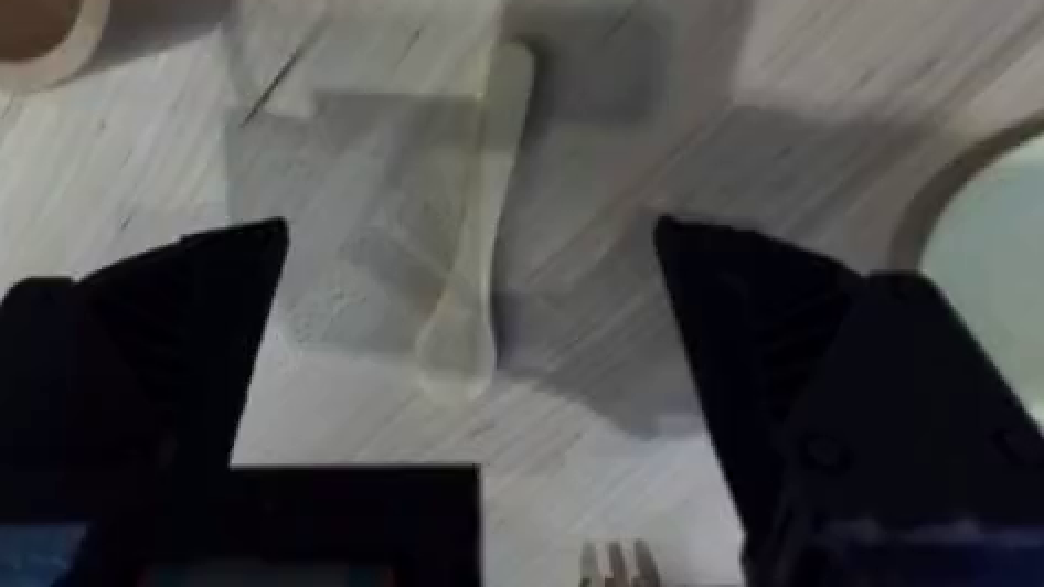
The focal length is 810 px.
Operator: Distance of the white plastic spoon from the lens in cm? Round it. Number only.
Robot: 24
